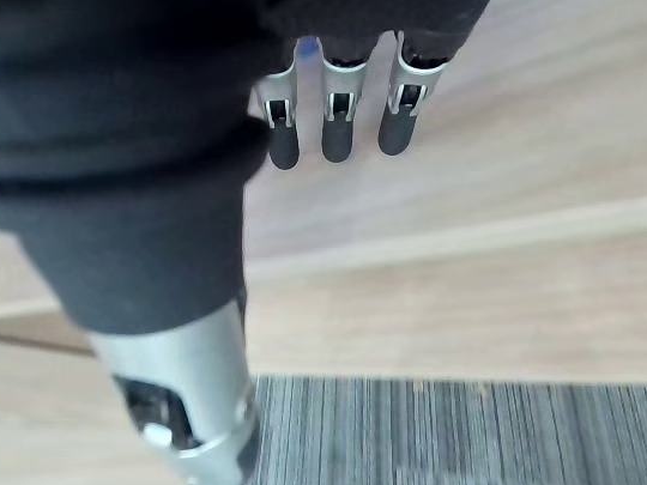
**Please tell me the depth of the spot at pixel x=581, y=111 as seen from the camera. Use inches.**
It's about 5.1 inches away.

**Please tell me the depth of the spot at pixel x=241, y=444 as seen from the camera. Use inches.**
It's about 3.4 inches away.

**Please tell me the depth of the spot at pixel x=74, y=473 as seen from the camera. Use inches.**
It's about 17.4 inches away.

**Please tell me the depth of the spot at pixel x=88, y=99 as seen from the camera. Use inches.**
It's about 1.8 inches away.

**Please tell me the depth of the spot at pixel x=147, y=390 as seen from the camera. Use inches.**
It's about 2.9 inches away.

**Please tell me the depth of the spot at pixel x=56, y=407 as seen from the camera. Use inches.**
It's about 16.8 inches away.

